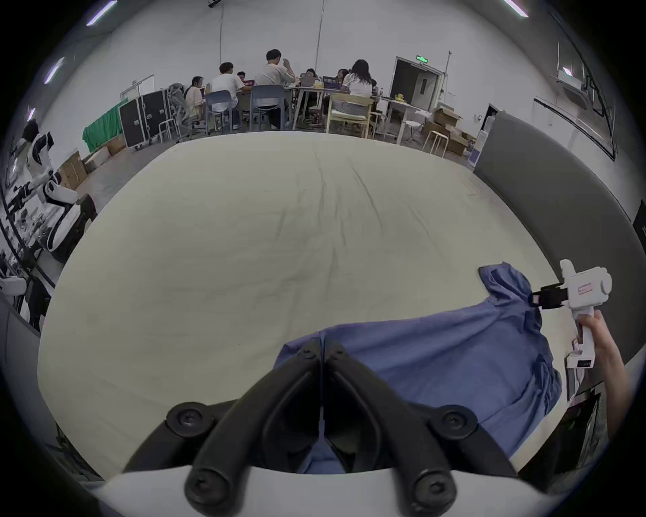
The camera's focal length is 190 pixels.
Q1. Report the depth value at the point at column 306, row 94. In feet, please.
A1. 8.6 ft.

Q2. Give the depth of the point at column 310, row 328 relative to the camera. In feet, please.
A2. 0.9 ft.

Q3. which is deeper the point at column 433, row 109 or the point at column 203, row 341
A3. The point at column 433, row 109.

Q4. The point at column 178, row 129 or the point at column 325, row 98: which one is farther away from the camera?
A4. The point at column 325, row 98.

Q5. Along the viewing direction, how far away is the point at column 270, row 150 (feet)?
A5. 2.3 ft.

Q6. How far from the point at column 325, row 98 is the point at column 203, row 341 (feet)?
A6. 14.8 ft.

